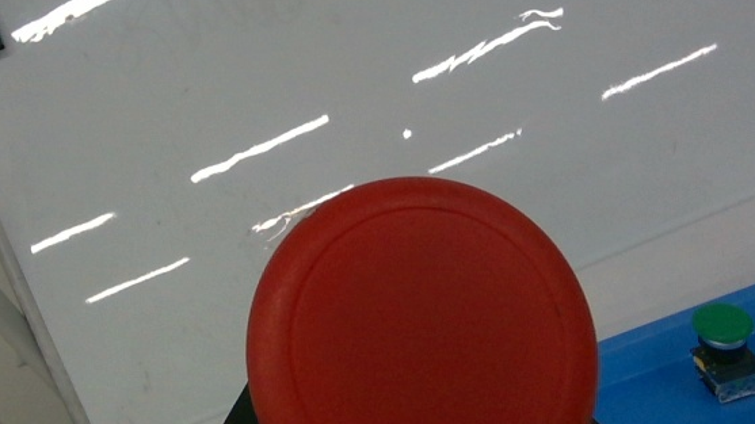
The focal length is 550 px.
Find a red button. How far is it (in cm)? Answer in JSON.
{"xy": [423, 346], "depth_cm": 5.9}
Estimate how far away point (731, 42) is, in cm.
59.6
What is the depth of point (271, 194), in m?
0.647
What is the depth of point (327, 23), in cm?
63.5
